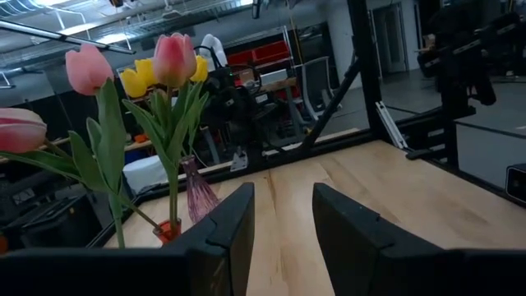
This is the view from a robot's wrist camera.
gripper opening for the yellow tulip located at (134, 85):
1.3 inches
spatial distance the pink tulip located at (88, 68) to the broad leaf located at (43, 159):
3.5 inches
